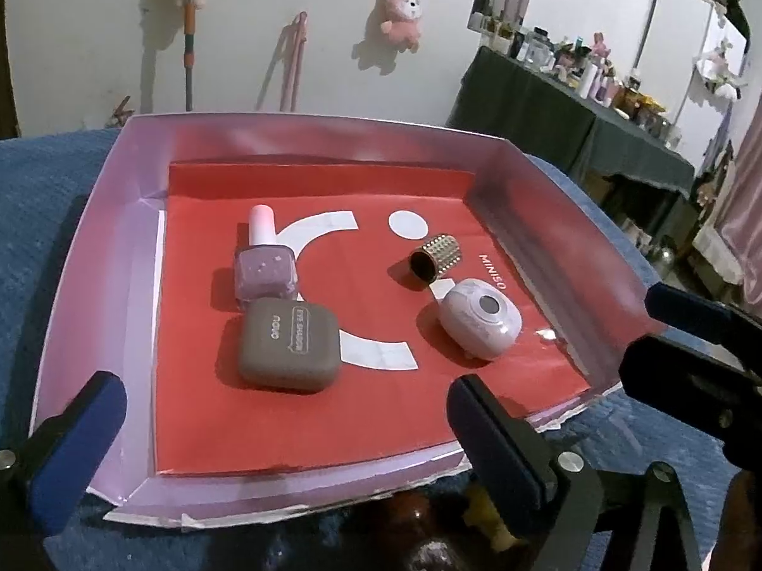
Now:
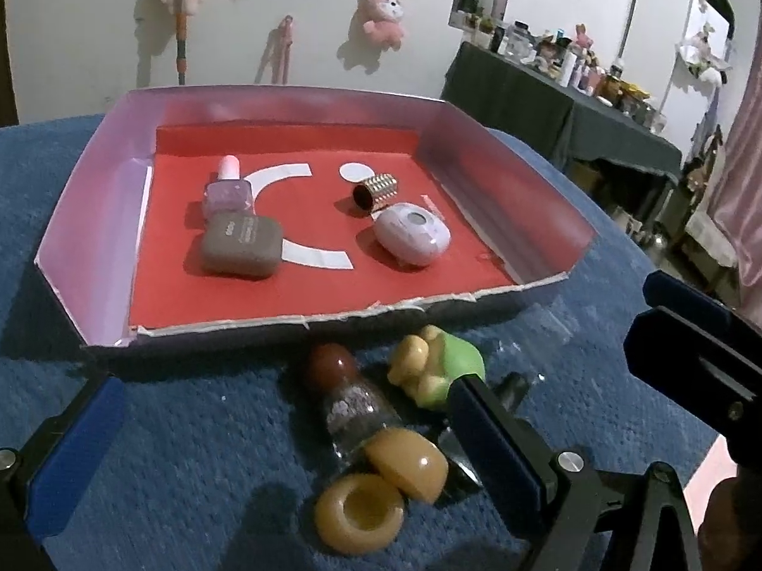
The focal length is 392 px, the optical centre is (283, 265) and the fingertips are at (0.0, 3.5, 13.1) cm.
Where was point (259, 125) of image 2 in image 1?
[294, 163]
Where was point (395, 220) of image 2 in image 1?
[467, 307]
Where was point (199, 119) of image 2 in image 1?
[221, 152]
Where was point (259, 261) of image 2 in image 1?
[314, 375]
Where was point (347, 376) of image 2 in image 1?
[424, 528]
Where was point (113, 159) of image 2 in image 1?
[119, 204]
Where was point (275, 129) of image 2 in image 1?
[313, 169]
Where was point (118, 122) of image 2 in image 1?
[125, 156]
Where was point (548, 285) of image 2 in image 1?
[620, 389]
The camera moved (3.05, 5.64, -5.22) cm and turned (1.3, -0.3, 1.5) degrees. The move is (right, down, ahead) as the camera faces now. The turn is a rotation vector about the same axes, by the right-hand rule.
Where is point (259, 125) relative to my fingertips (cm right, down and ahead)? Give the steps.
In image 1: (294, 163)
Lens distortion: too large to triangulate
Depth ~ 33.8 cm
Right of the camera ~ -2.2 cm
Down from the camera ~ -12.7 cm
From the fingertips = (right, down, depth) - fingertips = (-2.2, -12.7, 33.8) - (0.0, 3.5, 13.1) = (-2.2, -16.2, 20.7) cm
Between the fingers? no
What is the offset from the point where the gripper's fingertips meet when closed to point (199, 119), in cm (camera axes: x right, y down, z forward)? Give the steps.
In image 1: (221, 152)
Lens distortion: too large to triangulate
Depth ~ 32.3 cm
Right of the camera ~ -7.4 cm
Down from the camera ~ -12.9 cm
From the fingertips = (right, down, depth) - fingertips = (-7.4, -12.9, 32.3) - (0.0, 3.5, 13.1) = (-7.4, -16.4, 19.2) cm
Between the fingers? no
